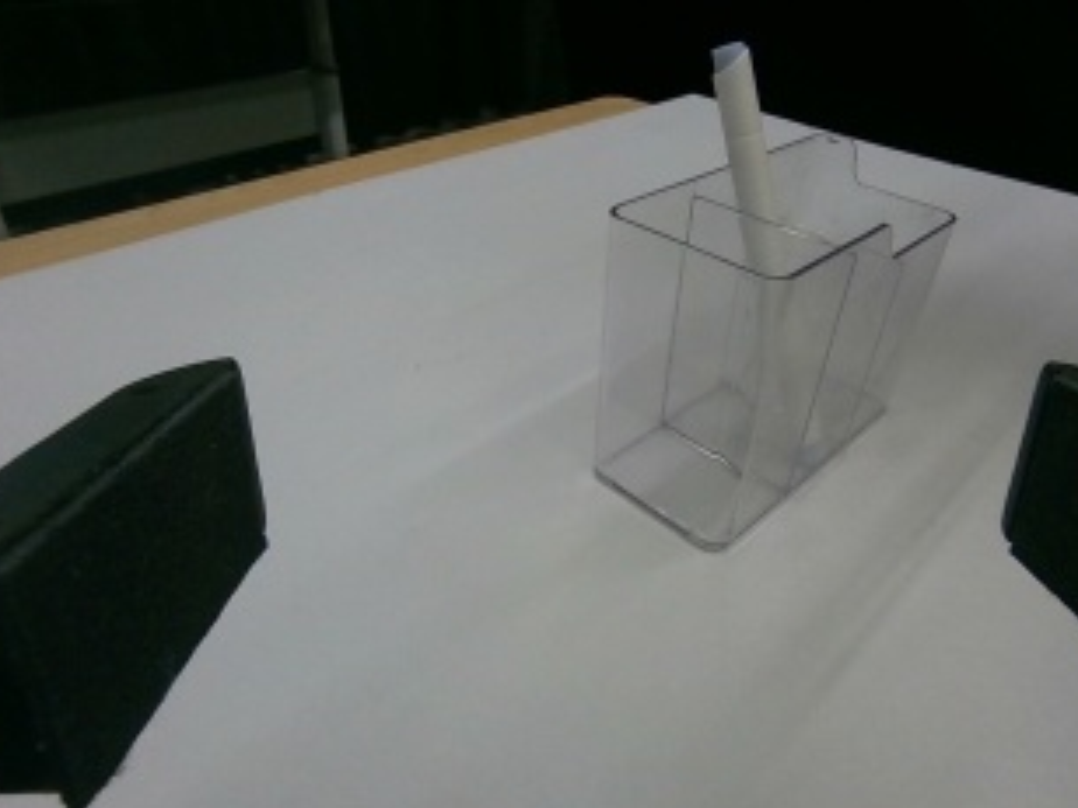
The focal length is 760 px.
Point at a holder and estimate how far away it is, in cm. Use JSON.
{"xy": [761, 309], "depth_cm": 20.3}
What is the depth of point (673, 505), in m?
0.26
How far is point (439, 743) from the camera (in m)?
0.20
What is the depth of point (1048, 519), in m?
0.08
